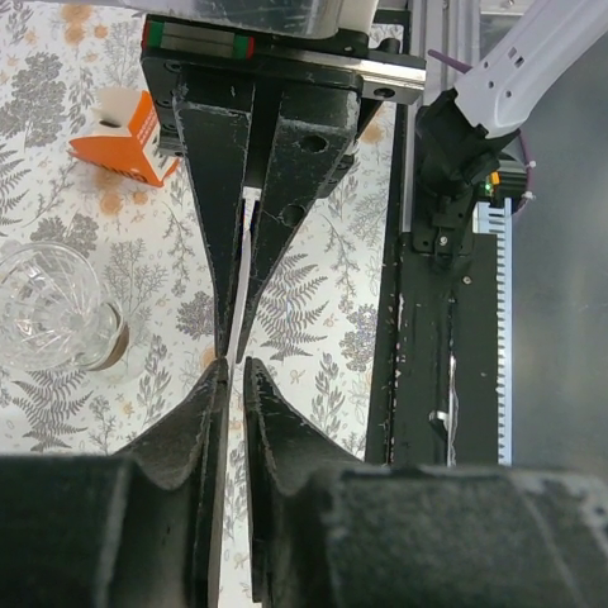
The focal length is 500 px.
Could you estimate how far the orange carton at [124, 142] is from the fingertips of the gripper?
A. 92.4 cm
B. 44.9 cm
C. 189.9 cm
B
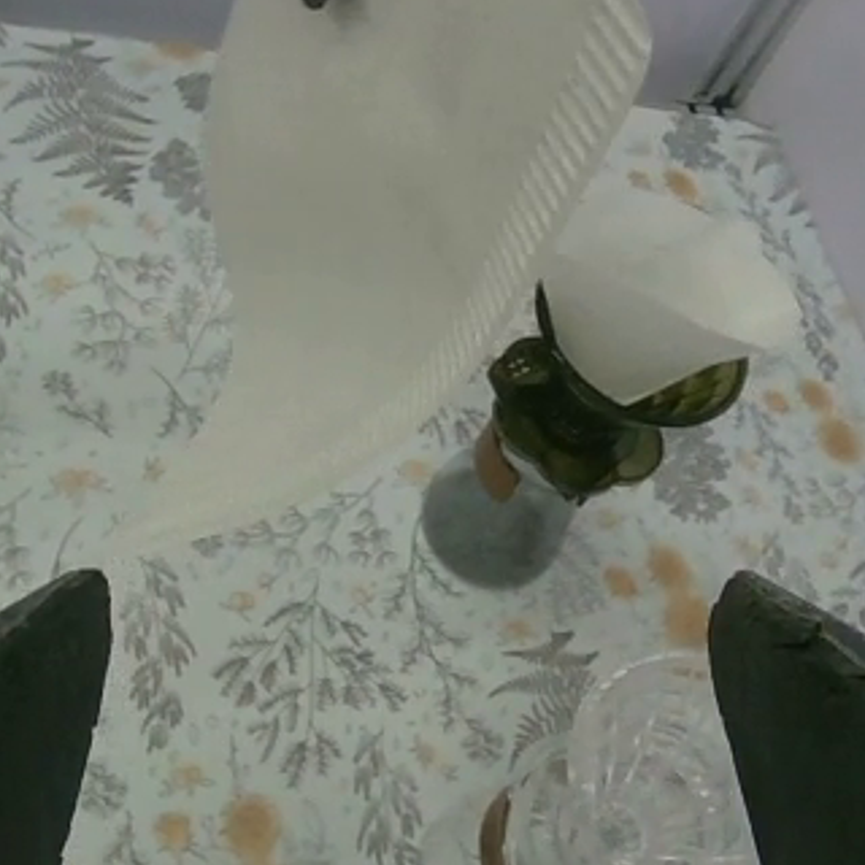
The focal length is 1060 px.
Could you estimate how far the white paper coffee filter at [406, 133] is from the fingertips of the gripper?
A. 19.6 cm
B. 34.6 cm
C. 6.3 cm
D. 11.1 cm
C
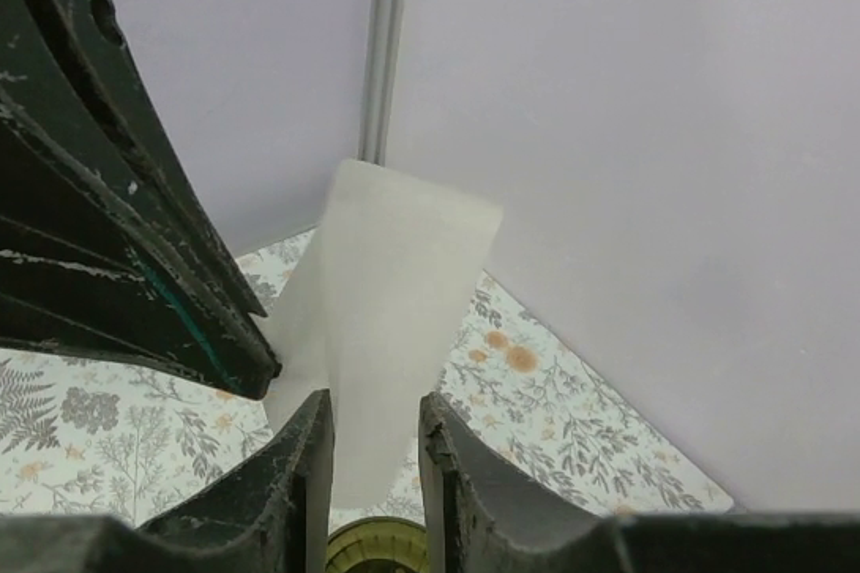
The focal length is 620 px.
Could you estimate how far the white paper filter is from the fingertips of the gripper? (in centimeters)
2.3 cm
